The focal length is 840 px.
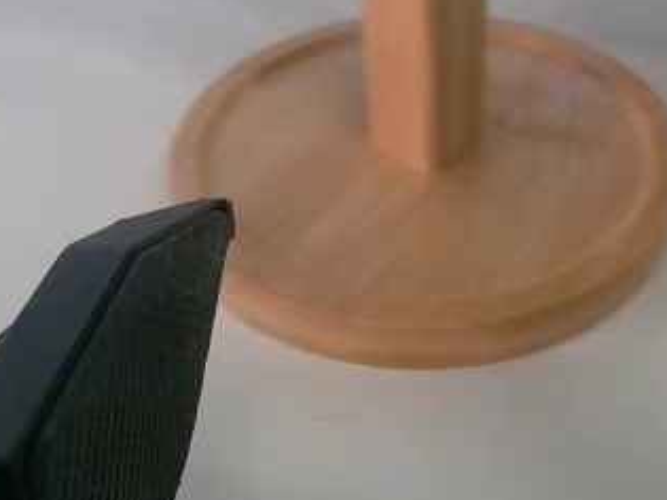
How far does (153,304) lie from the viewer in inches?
3.22

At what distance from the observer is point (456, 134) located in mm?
193

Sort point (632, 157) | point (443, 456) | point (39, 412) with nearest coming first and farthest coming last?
point (39, 412) < point (443, 456) < point (632, 157)

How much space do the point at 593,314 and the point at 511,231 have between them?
0.025 meters

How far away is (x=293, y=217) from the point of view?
190 millimetres

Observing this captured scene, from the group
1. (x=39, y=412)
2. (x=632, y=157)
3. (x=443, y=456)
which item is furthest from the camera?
(x=632, y=157)

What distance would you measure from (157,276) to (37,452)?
0.077 feet

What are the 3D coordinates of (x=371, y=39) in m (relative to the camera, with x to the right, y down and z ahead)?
(0.008, -0.047, 0.183)

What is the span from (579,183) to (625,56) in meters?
0.081

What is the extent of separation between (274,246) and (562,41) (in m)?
0.110

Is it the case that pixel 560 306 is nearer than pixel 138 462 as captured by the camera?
No

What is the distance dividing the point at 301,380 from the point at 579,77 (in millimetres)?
117

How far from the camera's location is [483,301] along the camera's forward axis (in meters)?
0.167

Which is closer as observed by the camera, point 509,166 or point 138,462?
point 138,462

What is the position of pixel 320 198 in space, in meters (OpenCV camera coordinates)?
(-0.003, -0.012, 0.193)

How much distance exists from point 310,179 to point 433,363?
0.184 feet

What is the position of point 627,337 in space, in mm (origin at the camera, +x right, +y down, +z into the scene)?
(61, 18, 170)

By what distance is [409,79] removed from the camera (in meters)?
0.181

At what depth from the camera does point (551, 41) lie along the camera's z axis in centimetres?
23.3

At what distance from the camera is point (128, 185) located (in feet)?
0.722

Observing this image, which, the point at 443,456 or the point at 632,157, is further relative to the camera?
the point at 632,157

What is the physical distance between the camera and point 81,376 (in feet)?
0.223

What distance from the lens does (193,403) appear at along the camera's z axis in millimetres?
94
